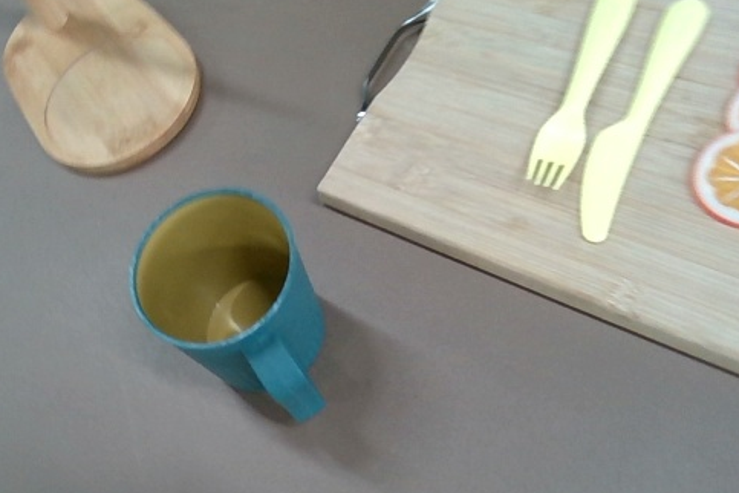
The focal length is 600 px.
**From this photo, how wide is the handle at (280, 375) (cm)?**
1.8 cm

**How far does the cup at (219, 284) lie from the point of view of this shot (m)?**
0.365 m

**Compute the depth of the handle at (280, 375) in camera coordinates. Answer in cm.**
26.9 cm

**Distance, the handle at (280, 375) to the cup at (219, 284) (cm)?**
11.4 cm

